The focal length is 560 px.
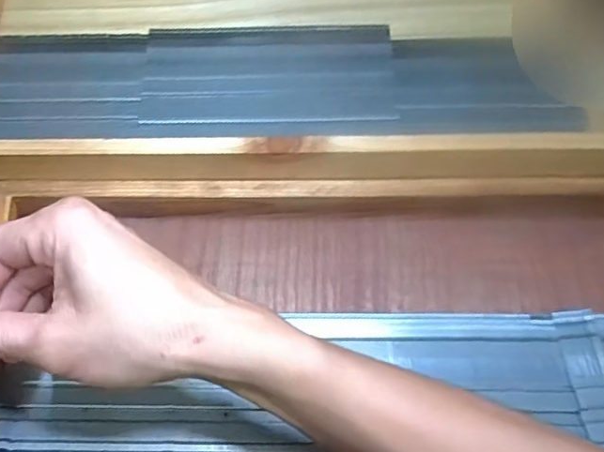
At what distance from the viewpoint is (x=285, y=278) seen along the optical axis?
0.379 m

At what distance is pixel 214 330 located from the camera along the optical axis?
0.756ft

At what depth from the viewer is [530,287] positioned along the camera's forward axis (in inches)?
15.95

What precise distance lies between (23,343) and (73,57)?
0.252 m

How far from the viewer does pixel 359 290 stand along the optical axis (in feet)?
1.259

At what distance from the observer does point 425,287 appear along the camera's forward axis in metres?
0.392

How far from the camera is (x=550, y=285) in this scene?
41.0 cm

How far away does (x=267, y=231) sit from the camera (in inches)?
15.55

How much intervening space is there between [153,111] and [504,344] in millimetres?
274

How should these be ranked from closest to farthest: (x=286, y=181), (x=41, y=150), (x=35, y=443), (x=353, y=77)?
(x=35, y=443) → (x=41, y=150) → (x=286, y=181) → (x=353, y=77)

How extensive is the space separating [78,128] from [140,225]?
3.00 inches

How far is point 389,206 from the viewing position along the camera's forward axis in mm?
416

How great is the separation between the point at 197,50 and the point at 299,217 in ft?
0.471

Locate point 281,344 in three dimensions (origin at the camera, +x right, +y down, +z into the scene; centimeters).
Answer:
(-0.9, 5.0, 23.3)

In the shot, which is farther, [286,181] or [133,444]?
[286,181]

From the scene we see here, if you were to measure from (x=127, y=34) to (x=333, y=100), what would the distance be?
158 mm

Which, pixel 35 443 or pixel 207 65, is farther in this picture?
pixel 207 65

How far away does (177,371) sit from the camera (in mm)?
228

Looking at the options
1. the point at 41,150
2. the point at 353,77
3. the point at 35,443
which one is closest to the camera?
the point at 35,443

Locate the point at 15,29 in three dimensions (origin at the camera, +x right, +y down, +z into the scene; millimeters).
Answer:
(-214, -147, 407)

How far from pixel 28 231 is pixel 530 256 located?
328 millimetres

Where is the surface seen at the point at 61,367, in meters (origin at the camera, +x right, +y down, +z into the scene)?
(-0.103, 0.060, 0.223)

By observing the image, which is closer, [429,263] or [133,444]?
[133,444]
